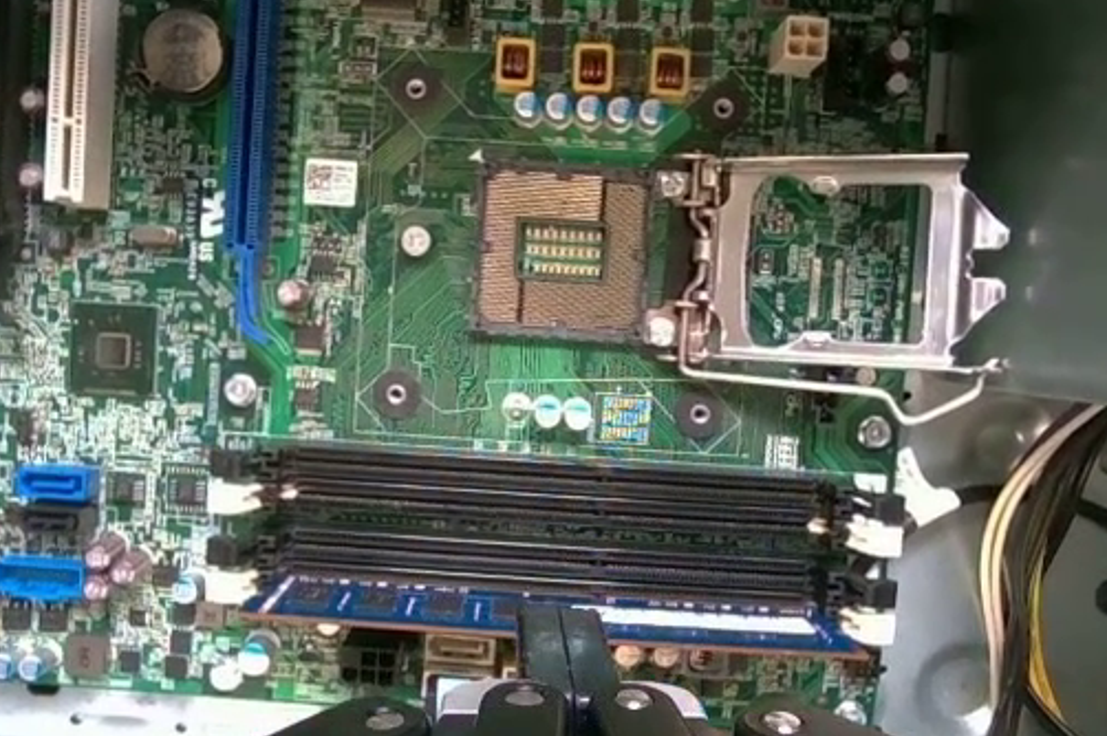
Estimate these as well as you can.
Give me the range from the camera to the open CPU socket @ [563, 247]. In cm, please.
21.3 cm
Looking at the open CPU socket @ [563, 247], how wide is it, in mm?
40 mm
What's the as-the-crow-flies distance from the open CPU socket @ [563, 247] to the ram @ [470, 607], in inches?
3.5 in
